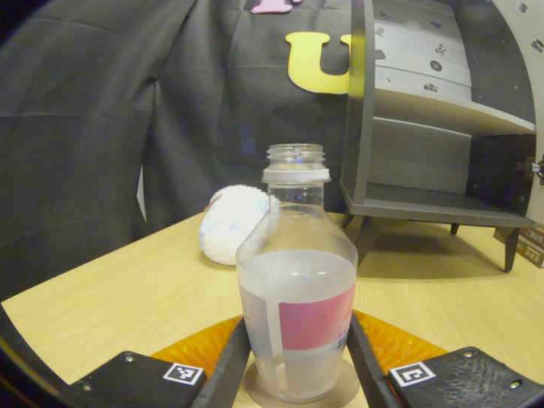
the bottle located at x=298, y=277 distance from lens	0.093 meters
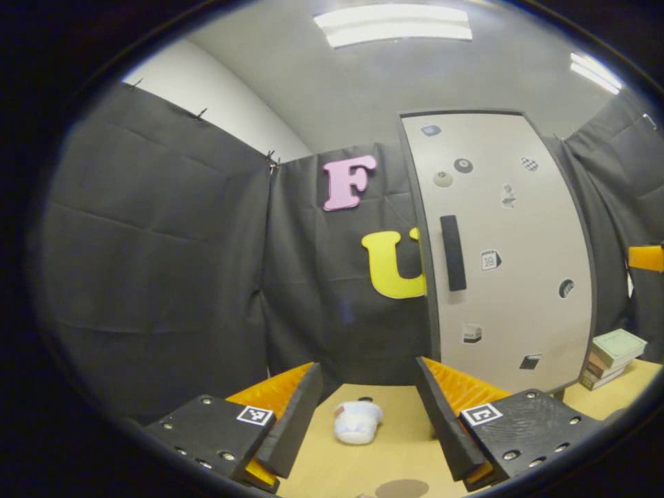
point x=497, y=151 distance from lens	0.359 meters
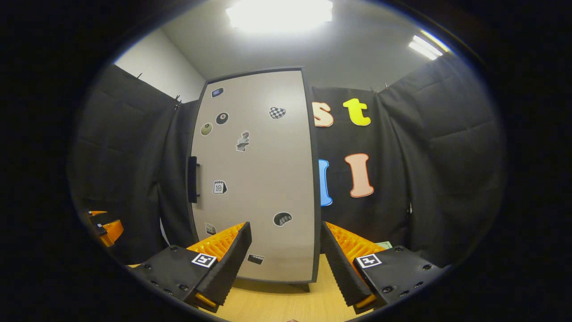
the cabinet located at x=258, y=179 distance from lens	0.349 meters
